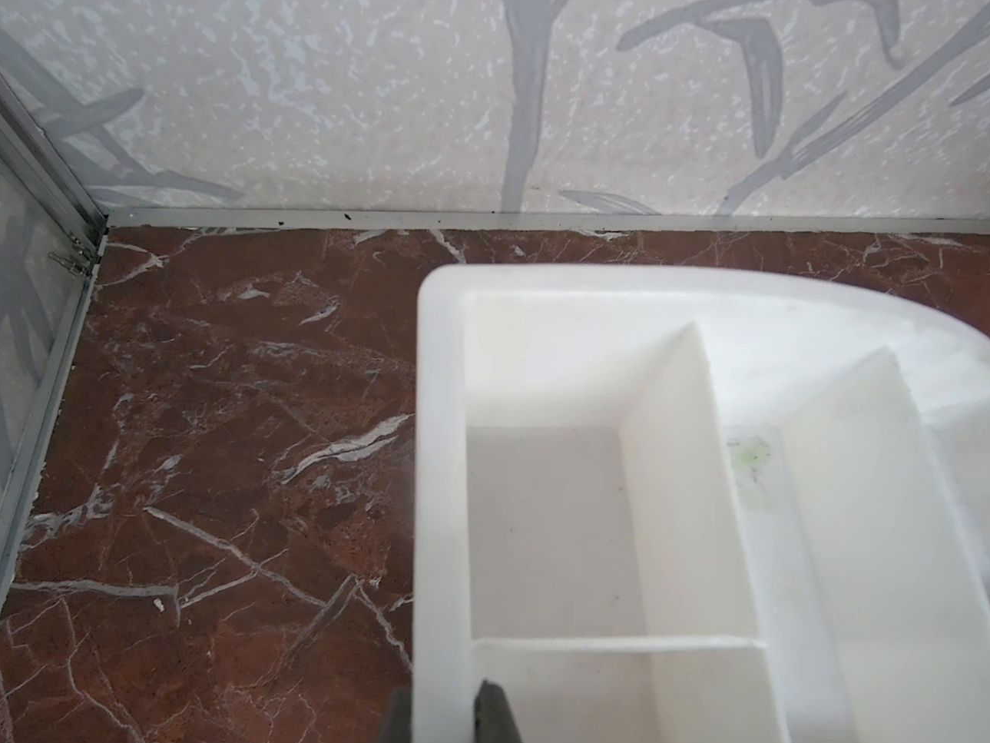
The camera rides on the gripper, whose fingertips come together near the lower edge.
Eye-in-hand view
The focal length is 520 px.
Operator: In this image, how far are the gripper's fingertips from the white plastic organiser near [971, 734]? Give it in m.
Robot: 0.149 m in a straight line.
